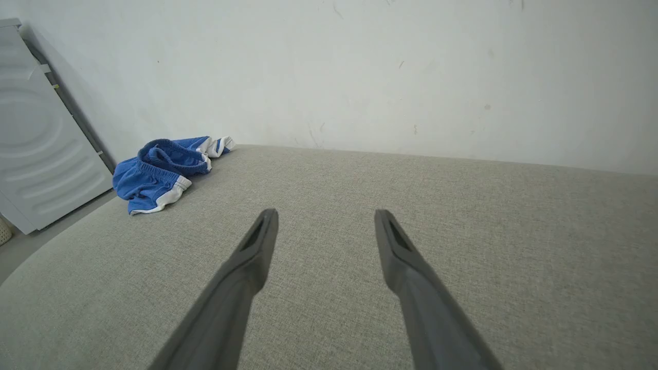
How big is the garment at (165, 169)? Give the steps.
Real size ≈ 18.8 cm
Opposite edges: (124, 199), (210, 137)
Size in the image = √((210 - 124)² + (199 - 137)²) = 106 px
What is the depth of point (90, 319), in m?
0.249
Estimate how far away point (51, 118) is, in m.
1.205
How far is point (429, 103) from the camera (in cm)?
48.4
